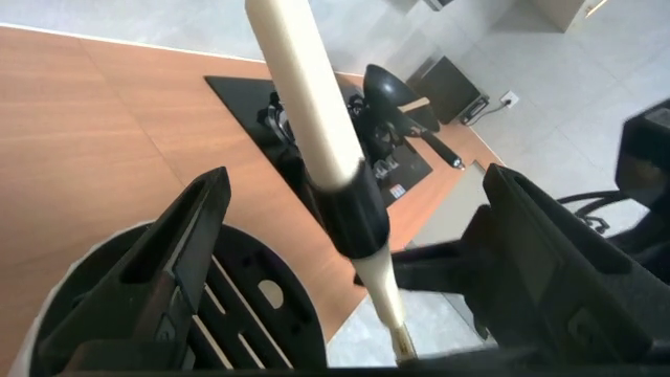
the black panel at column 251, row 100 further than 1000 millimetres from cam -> No
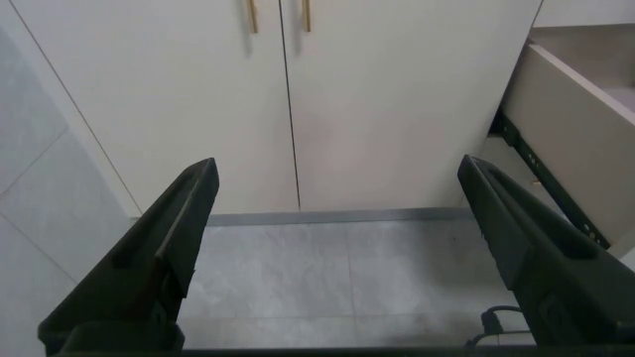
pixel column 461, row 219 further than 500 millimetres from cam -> Yes
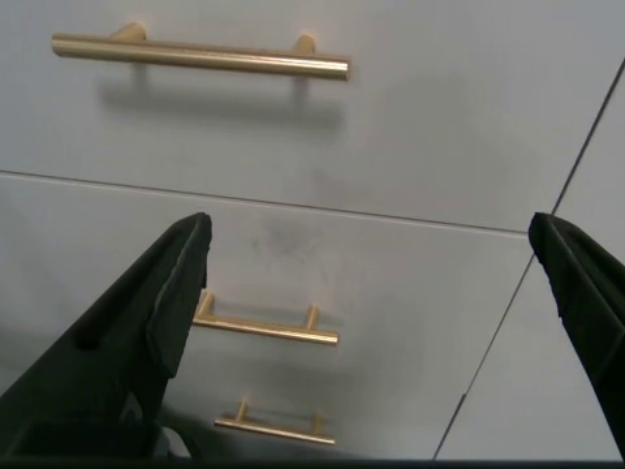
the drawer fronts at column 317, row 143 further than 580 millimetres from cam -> No
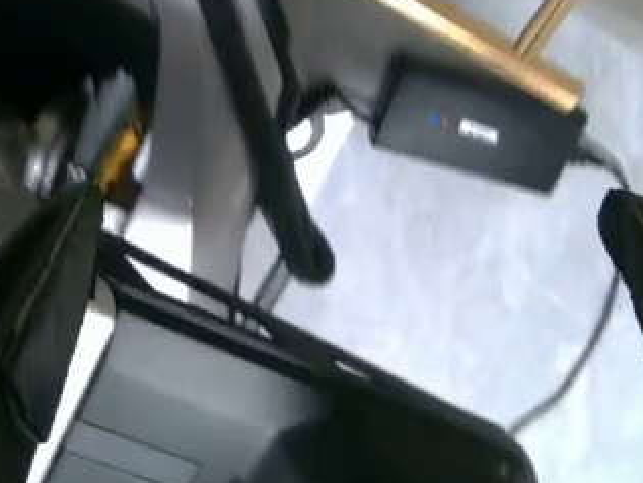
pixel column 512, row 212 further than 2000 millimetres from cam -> No
